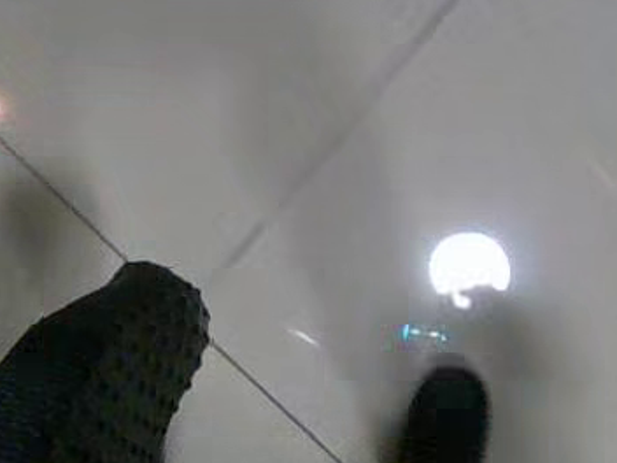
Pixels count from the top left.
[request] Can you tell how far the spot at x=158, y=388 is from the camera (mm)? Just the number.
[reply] 88
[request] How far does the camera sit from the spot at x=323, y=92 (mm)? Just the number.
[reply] 607
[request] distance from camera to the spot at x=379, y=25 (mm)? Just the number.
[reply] 600
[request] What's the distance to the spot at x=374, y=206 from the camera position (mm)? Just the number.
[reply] 589
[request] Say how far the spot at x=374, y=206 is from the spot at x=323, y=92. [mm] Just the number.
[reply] 108
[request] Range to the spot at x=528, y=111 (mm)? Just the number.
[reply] 567
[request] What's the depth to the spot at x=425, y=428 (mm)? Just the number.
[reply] 545
